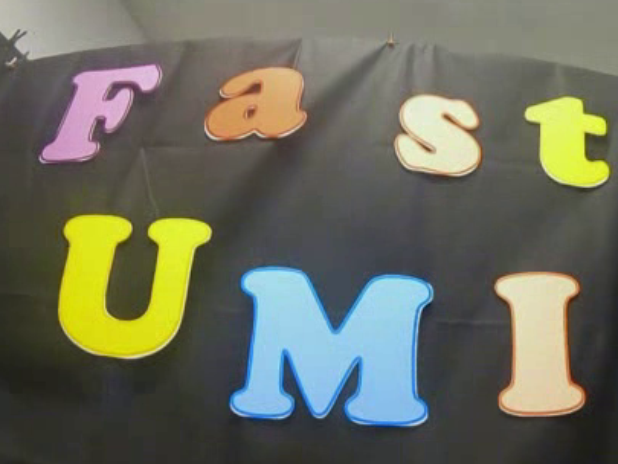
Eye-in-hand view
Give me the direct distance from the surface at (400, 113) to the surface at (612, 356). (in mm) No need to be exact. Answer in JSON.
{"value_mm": 756}
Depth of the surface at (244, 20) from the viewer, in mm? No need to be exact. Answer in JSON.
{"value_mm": 2932}
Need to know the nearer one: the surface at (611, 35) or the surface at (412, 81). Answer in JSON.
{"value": "surface at (412, 81)"}
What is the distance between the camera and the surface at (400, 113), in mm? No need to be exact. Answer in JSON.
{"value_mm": 1095}
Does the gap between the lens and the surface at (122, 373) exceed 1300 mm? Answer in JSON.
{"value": false}
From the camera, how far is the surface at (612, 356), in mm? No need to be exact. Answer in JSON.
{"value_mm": 775}
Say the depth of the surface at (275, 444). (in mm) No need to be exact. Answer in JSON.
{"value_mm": 800}
